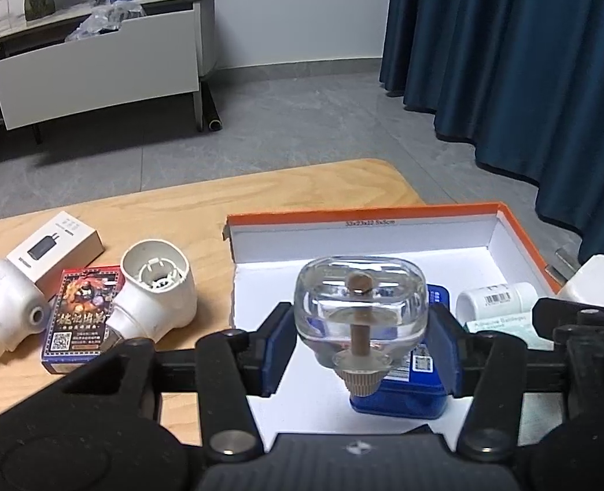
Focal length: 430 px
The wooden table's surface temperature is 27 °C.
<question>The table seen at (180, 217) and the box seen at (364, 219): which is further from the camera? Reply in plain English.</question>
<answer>The table is farther.</answer>
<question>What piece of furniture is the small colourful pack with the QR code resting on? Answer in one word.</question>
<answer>Table</answer>
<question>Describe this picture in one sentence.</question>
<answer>A black gripper holds a clear, rounded object above an open white box with an orange rim, which sits on a wooden table beside some small packages and white fittings, with a grey floor and a dark blue curtain behind.</answer>
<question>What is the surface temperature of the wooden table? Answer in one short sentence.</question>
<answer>The wooden table's surface temperature is 27 °C.</answer>
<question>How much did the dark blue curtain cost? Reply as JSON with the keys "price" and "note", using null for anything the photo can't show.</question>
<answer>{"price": null, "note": "The photo does not show what the curtain cost."}</answer>
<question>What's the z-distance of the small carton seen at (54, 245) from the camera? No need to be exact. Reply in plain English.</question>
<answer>Around 0.33 m.</answer>
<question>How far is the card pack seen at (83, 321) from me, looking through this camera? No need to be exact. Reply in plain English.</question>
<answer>The camera is 0.28 m from the card pack seen at (83, 321).</answer>
